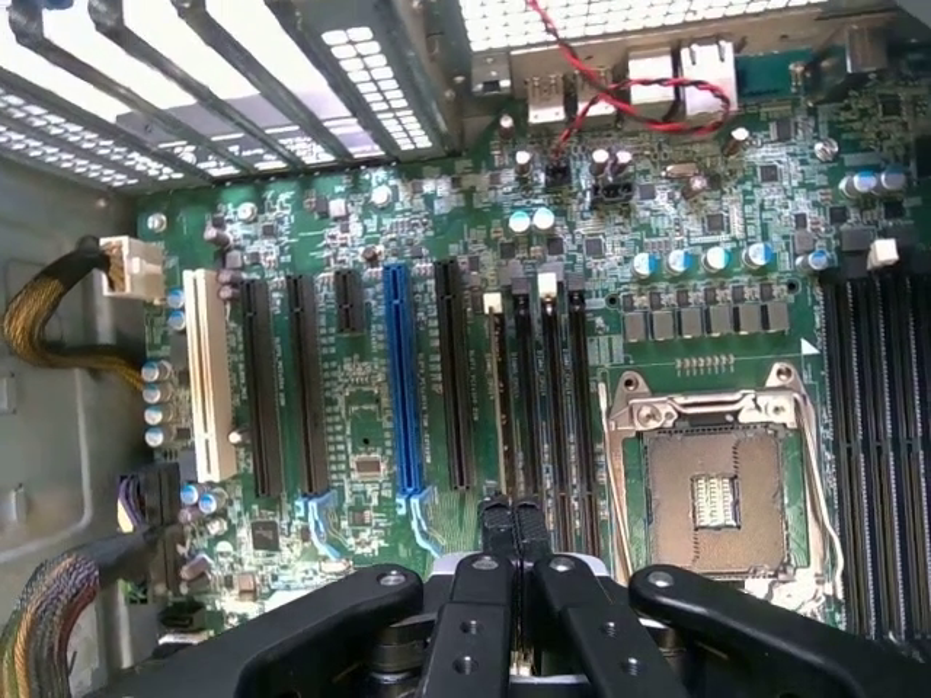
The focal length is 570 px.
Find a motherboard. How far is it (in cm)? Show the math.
Position in the image: (584, 327)
Opposite edges: (146, 344), (836, 340)
Apparent size = sqrt((836 - 146)^2 + (344 - 340)^2) = 690 px
Actual size: about 27.8 cm
Depth = focal length * actual size / apparent size = 570 * 27.8 / 690 = 23.0 cm
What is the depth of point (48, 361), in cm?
19.8
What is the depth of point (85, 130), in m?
0.182
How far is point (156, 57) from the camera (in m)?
0.144
